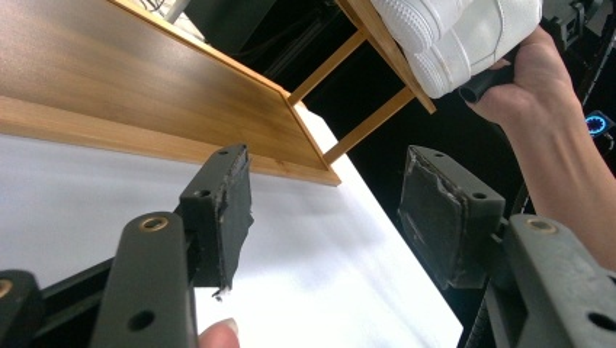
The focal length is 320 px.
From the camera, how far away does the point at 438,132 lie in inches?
50.06

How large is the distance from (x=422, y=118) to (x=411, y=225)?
1291mm

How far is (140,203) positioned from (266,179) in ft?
0.535

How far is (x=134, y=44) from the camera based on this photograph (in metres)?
0.310

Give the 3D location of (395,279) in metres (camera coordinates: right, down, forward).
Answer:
(0.130, 0.156, 0.468)

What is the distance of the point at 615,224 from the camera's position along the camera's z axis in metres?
0.264

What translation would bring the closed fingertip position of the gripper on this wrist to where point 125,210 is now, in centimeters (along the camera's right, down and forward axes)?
(-11.9, 2.8, 8.9)

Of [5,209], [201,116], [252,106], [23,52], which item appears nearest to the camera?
[5,209]

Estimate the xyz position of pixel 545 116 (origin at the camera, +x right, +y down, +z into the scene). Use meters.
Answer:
(0.204, -0.049, 0.268)

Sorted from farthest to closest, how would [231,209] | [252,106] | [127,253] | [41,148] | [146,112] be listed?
[252,106] > [146,112] > [41,148] > [231,209] > [127,253]

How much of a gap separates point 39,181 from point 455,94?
133.1cm

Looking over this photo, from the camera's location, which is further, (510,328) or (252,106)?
(252,106)

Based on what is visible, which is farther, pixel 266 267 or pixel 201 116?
pixel 201 116

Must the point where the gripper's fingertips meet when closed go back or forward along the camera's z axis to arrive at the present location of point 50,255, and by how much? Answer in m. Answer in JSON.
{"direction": "forward", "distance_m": 0.043}

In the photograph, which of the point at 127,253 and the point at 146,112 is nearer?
the point at 127,253

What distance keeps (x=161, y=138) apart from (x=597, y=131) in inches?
52.00

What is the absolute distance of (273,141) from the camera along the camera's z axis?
427 millimetres

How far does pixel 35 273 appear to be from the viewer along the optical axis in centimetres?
14.2

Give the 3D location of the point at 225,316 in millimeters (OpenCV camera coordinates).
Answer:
(-54, 93, 205)

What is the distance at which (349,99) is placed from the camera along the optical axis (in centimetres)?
158.5

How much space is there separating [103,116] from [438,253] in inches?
9.24

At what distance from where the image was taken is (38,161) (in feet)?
0.571

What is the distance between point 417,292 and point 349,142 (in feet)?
0.867

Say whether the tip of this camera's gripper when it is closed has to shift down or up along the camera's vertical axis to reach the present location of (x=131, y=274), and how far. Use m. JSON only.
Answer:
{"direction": "down", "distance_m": 0.023}

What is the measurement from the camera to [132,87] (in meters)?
0.268

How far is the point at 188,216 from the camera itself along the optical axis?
3.07 inches

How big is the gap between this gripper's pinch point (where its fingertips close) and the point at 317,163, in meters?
0.399
